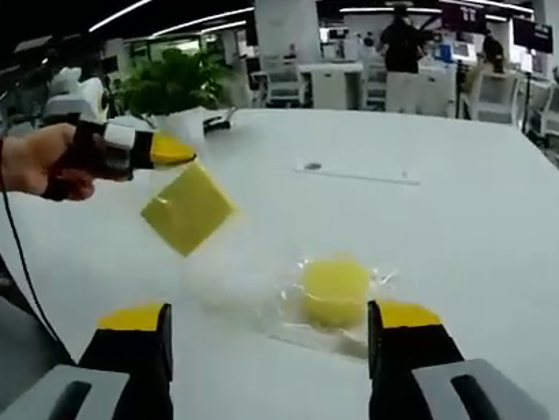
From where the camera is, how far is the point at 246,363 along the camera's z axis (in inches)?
10.61

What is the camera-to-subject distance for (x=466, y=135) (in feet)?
2.549

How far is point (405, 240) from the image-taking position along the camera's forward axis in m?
0.408

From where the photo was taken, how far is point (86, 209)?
589 mm

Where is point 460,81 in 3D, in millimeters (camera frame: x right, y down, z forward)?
(2147, -1438, 2645)

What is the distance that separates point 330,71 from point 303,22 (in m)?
2.593

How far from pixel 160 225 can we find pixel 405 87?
2.939 meters

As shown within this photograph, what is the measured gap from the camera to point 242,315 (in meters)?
0.328

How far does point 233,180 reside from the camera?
0.652 m

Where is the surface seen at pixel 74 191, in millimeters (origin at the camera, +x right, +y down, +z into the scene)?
(-224, -14, 258)

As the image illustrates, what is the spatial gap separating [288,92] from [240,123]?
247.2 cm

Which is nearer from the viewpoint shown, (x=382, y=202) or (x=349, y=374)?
(x=349, y=374)

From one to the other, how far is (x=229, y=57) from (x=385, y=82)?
374.6cm

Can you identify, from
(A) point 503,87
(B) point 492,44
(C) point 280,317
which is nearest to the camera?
(C) point 280,317

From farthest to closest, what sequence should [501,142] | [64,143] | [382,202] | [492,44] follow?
[492,44], [501,142], [382,202], [64,143]

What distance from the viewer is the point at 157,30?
4.717m

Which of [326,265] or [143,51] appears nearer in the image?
[326,265]

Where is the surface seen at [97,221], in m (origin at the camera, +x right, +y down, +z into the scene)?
(-0.393, 0.035, 0.537)

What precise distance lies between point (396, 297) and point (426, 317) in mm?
263

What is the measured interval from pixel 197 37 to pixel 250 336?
613.4 centimetres

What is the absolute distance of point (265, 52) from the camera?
512.8 centimetres

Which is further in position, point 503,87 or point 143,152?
point 503,87

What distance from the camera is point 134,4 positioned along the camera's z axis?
156.66 inches
